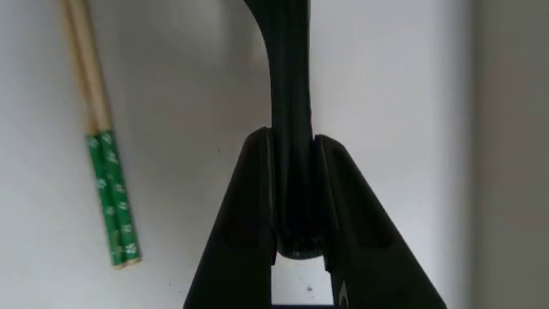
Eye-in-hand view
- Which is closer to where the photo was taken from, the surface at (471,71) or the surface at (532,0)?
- the surface at (532,0)
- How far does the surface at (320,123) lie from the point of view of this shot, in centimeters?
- 18.7 cm
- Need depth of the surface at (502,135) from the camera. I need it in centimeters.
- 18.2 cm
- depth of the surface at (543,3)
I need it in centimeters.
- 15.8 cm
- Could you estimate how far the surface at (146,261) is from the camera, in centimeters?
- 18.4 cm
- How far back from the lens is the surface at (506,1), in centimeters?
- 17.4 cm
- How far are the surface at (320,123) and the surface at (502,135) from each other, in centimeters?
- 9.6 cm
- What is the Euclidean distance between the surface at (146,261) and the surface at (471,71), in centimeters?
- 20.7 cm
